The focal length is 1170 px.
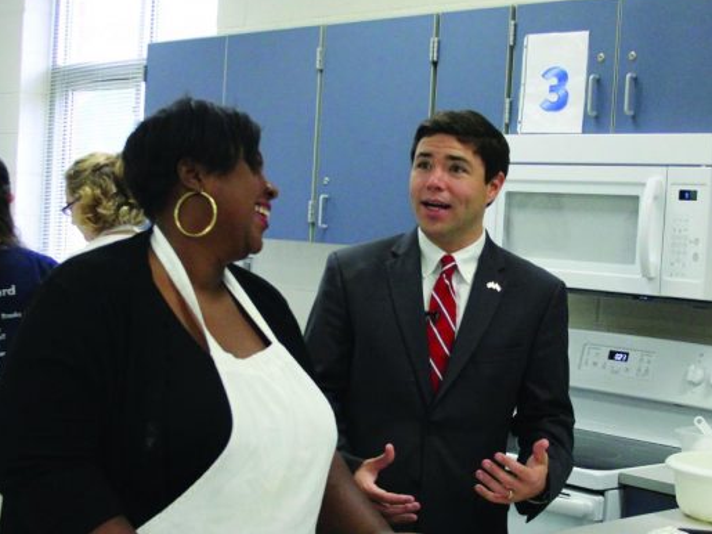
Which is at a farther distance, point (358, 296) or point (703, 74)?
point (703, 74)

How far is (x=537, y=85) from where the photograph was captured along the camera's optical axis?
336 centimetres

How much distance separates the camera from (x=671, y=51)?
307 cm

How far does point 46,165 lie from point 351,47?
9.98 ft

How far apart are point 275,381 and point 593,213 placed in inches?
68.3

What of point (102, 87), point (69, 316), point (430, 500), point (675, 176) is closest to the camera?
point (69, 316)

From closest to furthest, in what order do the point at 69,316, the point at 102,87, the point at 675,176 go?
the point at 69,316 → the point at 675,176 → the point at 102,87

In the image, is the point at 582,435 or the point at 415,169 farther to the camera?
the point at 582,435

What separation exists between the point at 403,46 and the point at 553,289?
1.57m

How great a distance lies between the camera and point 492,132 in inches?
95.5

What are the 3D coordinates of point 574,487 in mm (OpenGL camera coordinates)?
(543, -549, -2893)

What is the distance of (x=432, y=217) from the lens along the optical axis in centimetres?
237

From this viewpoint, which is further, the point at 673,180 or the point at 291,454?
the point at 673,180

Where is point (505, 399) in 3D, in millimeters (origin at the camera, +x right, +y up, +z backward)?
(300, -265, -2339)

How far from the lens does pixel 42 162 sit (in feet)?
21.1

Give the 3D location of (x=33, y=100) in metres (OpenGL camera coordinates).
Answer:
(-1.75, 0.91, -6.41)

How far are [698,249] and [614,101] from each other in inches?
19.9

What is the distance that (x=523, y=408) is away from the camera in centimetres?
238

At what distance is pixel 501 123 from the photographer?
11.4 ft

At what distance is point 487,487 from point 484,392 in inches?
9.4

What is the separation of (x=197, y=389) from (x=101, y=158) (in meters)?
1.63

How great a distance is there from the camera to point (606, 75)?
3.21 metres

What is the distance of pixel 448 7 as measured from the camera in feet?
13.8
